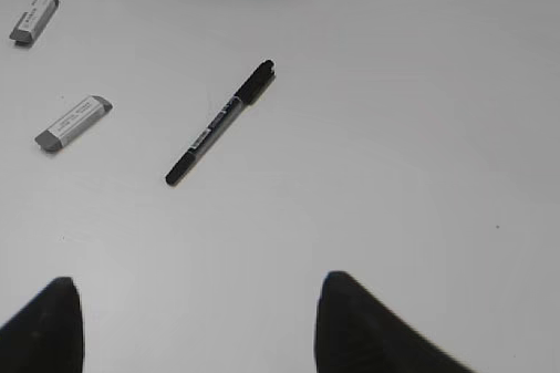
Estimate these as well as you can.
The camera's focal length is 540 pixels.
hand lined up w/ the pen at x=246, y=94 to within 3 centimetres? No.
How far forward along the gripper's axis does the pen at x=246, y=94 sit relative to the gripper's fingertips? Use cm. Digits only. 32.0
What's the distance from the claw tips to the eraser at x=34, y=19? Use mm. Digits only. 413
